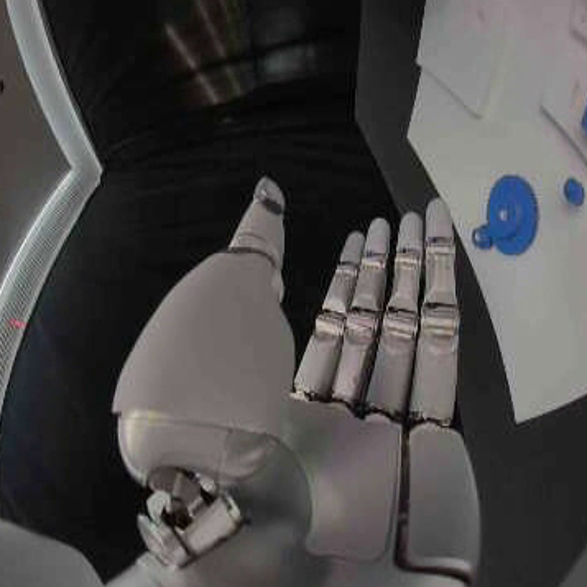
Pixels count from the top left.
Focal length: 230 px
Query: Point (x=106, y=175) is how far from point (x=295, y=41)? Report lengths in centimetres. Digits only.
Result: 159.6
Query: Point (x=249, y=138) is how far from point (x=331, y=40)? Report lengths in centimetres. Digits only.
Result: 63.9
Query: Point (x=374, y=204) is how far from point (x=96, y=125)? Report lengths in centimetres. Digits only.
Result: 183.1
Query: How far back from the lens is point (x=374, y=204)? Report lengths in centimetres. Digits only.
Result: 91.2
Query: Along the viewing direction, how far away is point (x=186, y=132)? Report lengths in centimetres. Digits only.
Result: 114.6
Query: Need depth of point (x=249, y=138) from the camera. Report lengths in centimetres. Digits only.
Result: 117.8
